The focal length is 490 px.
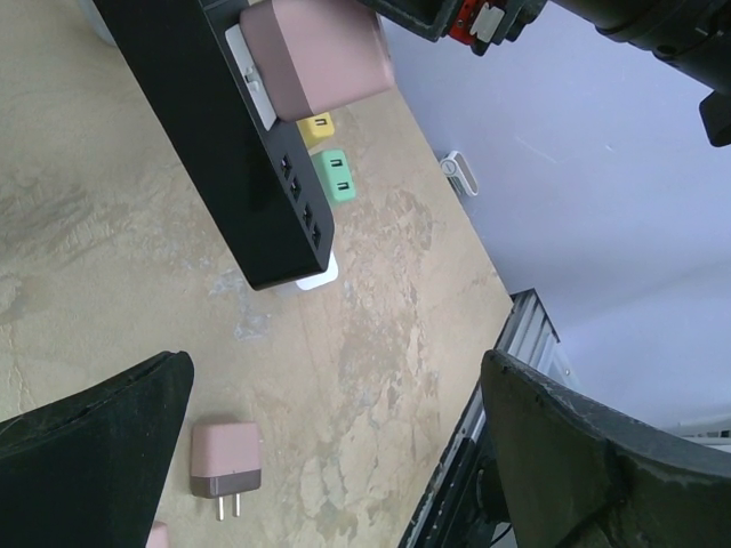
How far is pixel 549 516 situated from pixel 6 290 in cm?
29.5

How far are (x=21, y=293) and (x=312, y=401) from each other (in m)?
0.22

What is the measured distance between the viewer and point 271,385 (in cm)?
38.0

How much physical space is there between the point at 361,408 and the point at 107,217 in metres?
0.26

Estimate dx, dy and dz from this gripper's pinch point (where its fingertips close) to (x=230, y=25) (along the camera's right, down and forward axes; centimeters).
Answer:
(-3.4, -10.7, 1.1)

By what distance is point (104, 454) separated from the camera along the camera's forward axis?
0.315 feet

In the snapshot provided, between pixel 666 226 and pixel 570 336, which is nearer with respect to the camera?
pixel 666 226

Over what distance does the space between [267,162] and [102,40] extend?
25.8 centimetres

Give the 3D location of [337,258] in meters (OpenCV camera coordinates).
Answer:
(-0.026, -0.014, 0.460)

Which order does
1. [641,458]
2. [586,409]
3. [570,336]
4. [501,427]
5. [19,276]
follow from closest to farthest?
[641,458] < [586,409] < [501,427] < [19,276] < [570,336]

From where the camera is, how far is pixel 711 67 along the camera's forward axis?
16.2 cm

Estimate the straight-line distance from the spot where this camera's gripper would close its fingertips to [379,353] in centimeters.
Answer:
33.2

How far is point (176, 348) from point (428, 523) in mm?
302

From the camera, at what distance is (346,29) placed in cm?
16.4

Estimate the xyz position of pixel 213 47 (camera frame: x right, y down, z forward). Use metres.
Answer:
(-0.047, -0.070, 0.150)

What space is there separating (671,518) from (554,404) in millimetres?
38

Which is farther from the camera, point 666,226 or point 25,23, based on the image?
point 666,226

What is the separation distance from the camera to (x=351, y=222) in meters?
0.48

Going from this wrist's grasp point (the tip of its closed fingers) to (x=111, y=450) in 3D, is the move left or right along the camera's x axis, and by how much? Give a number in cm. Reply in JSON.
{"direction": "left", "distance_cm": 4.2}

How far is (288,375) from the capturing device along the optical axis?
0.39 metres

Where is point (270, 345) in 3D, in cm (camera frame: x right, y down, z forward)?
(-7.6, 5.6, 38.7)

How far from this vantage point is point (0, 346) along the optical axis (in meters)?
0.26

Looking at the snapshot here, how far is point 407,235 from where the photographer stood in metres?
0.55

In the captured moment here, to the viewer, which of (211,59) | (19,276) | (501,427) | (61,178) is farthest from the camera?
(61,178)

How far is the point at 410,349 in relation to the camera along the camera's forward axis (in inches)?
20.03

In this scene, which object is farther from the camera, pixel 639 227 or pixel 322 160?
pixel 639 227

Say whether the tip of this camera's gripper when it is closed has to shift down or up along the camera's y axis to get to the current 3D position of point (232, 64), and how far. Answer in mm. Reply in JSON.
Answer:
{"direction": "up", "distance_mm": 93}
